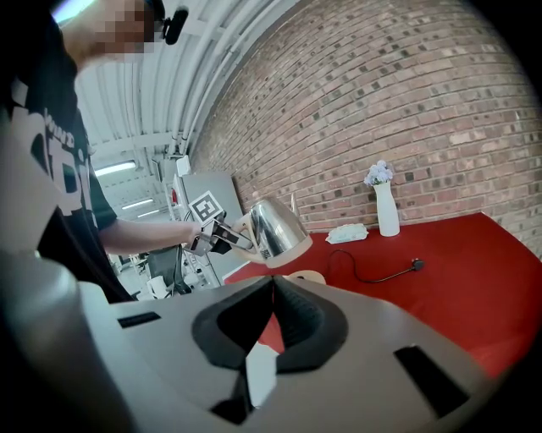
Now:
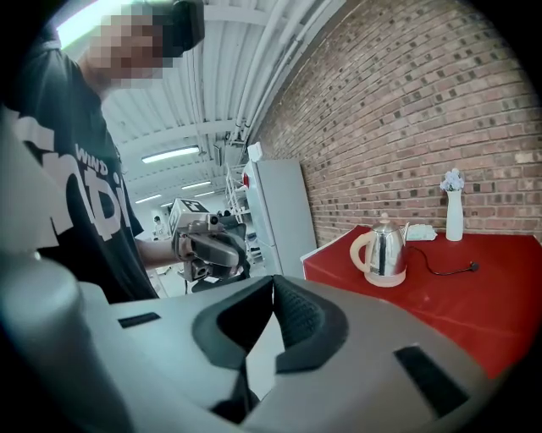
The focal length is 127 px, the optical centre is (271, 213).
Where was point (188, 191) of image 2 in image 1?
[130, 211]
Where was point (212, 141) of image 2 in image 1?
[150, 155]
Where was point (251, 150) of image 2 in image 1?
[180, 165]
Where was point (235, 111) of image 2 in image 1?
[173, 123]
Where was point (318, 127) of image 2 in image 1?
[245, 137]
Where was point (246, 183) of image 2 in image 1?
[176, 201]
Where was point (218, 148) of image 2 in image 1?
[156, 162]
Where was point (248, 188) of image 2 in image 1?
[178, 205]
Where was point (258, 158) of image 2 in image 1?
[186, 172]
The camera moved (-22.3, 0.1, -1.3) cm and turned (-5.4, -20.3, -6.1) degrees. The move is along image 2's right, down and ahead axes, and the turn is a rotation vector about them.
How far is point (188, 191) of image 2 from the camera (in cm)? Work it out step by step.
Same point in image 1: (130, 211)
Lens distortion: too large to triangulate
Estimated depth: about 445.6 cm
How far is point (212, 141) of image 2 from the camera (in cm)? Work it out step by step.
Same point in image 1: (150, 155)
Lens distortion: too large to triangulate
Estimated depth: about 282.9 cm
